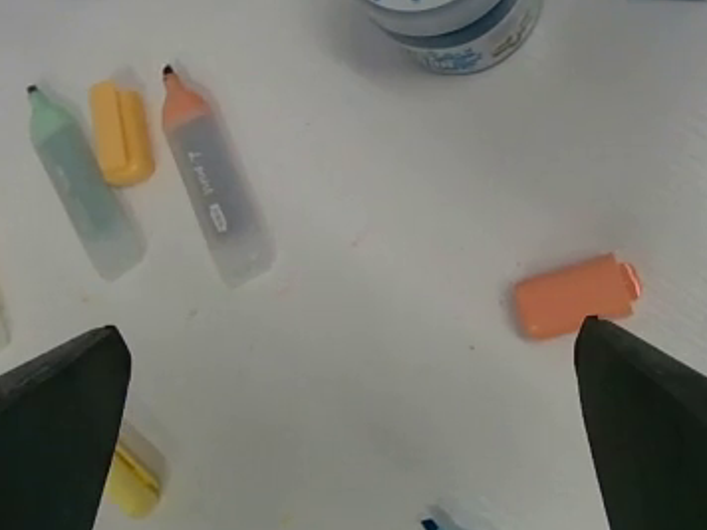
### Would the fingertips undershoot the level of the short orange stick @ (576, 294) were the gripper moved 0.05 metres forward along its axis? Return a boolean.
true

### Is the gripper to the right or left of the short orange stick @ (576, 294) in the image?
left

